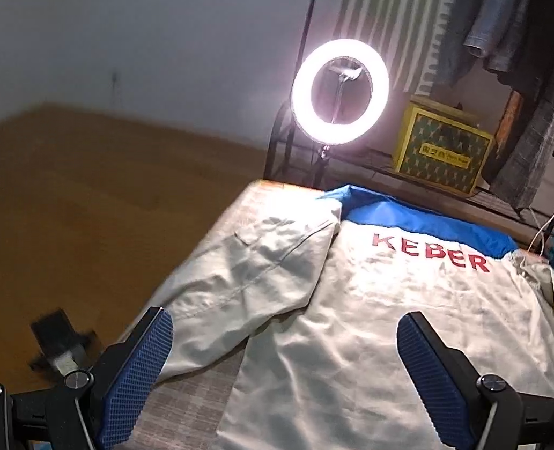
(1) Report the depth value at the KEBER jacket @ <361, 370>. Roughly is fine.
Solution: The KEBER jacket @ <361, 370> has a depth from the camera of 14 in.
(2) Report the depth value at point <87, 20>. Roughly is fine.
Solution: Point <87, 20> has a depth from the camera of 56 in.
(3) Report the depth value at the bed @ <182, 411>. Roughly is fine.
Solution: The bed @ <182, 411> has a depth from the camera of 12 in.
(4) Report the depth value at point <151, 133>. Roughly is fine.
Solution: Point <151, 133> has a depth from the camera of 68 in.
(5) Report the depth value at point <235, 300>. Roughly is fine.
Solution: Point <235, 300> has a depth from the camera of 18 in.
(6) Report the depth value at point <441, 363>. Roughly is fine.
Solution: Point <441, 363> has a depth from the camera of 3 in.
